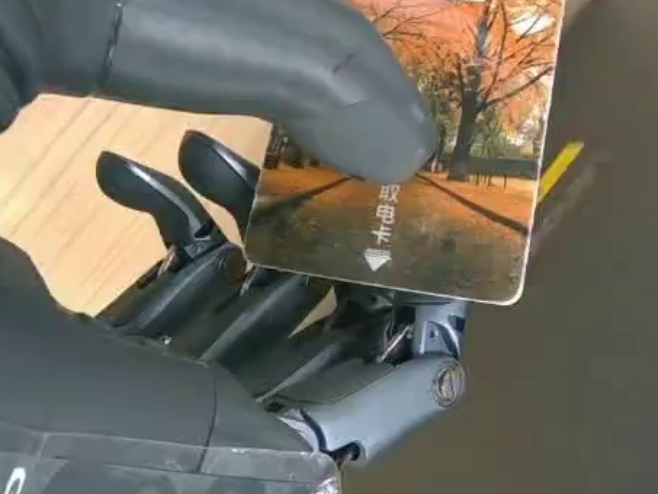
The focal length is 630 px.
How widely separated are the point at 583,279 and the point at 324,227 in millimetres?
118

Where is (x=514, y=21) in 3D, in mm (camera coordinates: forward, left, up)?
(118, -36, 44)

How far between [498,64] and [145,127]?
0.196m

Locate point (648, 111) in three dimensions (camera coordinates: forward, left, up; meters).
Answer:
(0.237, -0.129, 0.055)

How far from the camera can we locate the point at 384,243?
0.121 m

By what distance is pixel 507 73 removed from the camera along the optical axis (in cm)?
11.8

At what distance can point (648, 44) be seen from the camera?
10.69 inches

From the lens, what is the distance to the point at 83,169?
0.904ft

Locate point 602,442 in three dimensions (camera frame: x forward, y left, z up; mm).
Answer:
(158, -72, -52)

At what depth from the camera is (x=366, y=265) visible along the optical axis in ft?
0.399

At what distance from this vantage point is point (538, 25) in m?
0.117

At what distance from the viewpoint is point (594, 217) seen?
22.0 cm

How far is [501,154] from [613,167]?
13.8 centimetres

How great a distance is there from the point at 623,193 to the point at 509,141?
123 millimetres

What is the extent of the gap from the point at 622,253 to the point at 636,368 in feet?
0.156

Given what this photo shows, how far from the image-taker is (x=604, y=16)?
32.7cm

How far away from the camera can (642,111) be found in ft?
0.786
